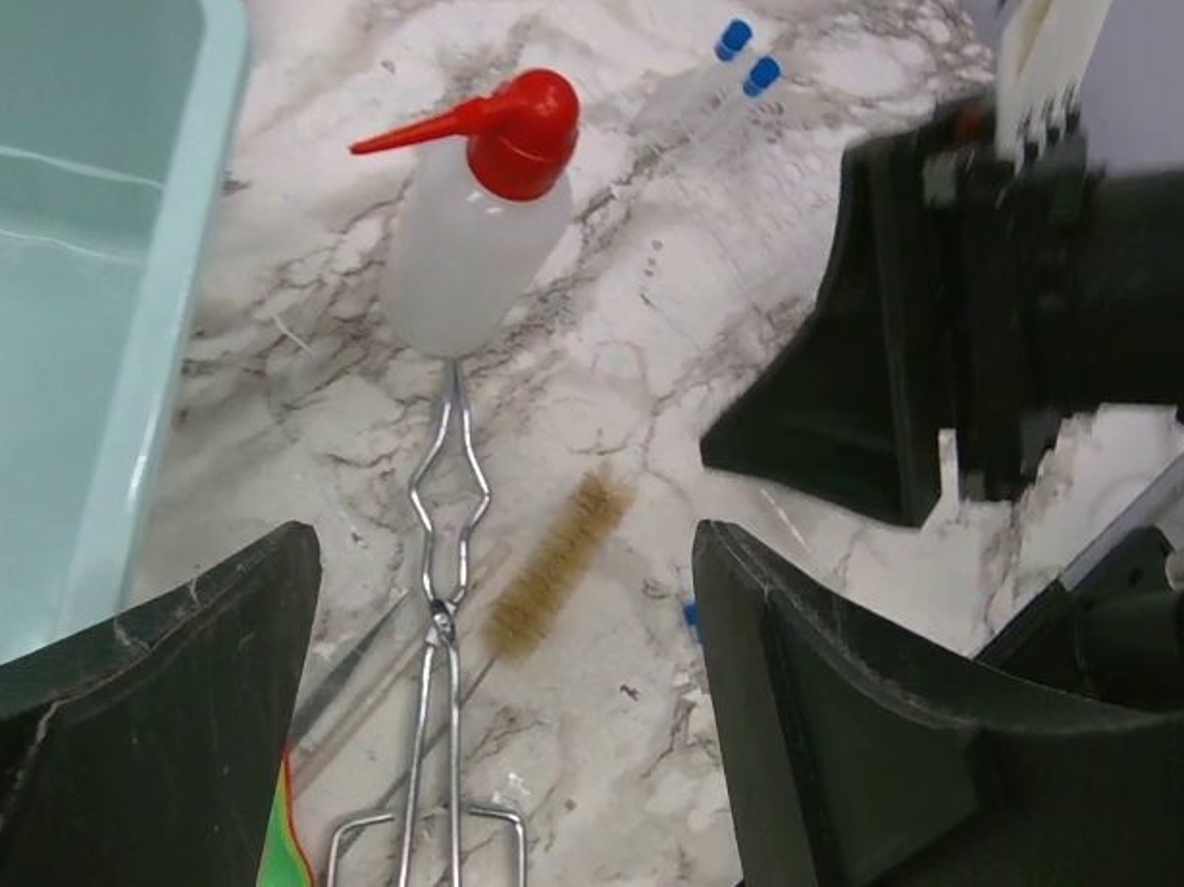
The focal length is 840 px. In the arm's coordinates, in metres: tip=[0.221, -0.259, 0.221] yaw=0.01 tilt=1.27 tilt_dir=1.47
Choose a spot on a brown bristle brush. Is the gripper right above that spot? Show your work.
Brown bristle brush: pixel (528, 607)
Spot straight below the gripper: (350, 665)
Error right in the image ≈ 0.073 m
Error up in the image ≈ 0.027 m
Image right, in the arm's axes = (cos(yaw), sin(yaw)) = (cos(0.01), sin(0.01)) = (1.000, 0.010)
Image up, in the arm's axes = (-sin(yaw), cos(yaw)) = (-0.010, 1.000)
Move = error right × image right + error up × image up = 0.073 × (1.000, 0.010) + 0.027 × (-0.010, 1.000) = (0.073, 0.028) m
New position = tip + move = (0.221, -0.259) + (0.073, 0.028) = (0.294, -0.231) m
Distance to move = √(0.073² + 0.028²) = 0.078 m
Lined up (within 0.02 m)? 0.078 ≥ 0.02, so no
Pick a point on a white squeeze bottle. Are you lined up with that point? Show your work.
White squeeze bottle: pixel (489, 193)
Spot straight below the gripper: (350, 665)
Error right in the image ≈ 0.018 m
Error up in the image ≈ 0.145 m
Image right, in the arm's axes = (cos(yaw), sin(yaw)) = (cos(0.01), sin(0.01)) = (1.000, 0.010)
Image up, in the arm's axes = (-sin(yaw), cos(yaw)) = (-0.010, 1.000)
Move = error right × image right + error up × image up = 0.018 × (1.000, 0.010) + 0.145 × (-0.010, 1.000) = (0.017, 0.145) m
New position = tip + move = (0.221, -0.259) + (0.017, 0.145) = (0.238, -0.114) m
Distance to move = √(0.017² + 0.145²) = 0.146 m
Lined up (within 0.02 m)? 0.146 ≥ 0.02, so no
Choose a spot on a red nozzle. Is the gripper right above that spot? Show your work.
Red nozzle: pixel (516, 126)
Spot straight below the gripper: (350, 665)
Error right in the image ≈ 0.018 m
Error up in the image ≈ 0.150 m
Image right, in the arm's axes = (cos(yaw), sin(yaw)) = (cos(0.01), sin(0.01)) = (1.000, 0.010)
Image up, in the arm's axes = (-sin(yaw), cos(yaw)) = (-0.010, 1.000)
Move = error right × image right + error up × image up = 0.018 × (1.000, 0.010) + 0.150 × (-0.010, 1.000) = (0.016, 0.150) m
New position = tip + move = (0.221, -0.259) + (0.016, 0.150) = (0.237, -0.109) m
Distance to move = √(0.016² + 0.150²) = 0.151 m
Lined up (within 0.02 m)? 0.151 ≥ 0.02, so no
